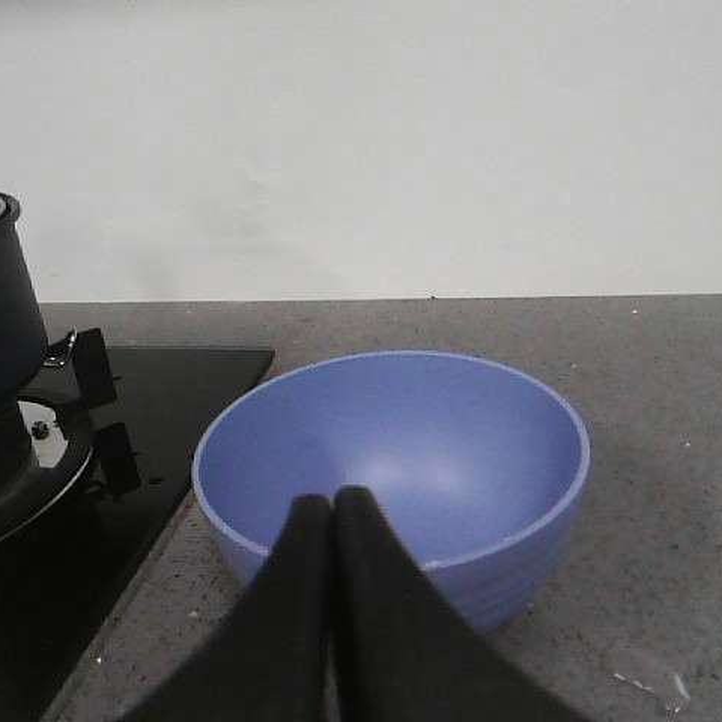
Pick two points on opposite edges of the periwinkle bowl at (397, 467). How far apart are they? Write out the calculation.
Physical size ≈ 14.4 cm
Edge pixels: (200, 440), (576, 514)
Size in the image = √((576 - 200)² + (514 - 440)²) = 383 px
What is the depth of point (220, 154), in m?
0.575
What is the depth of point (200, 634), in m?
0.301
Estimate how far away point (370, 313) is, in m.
0.575
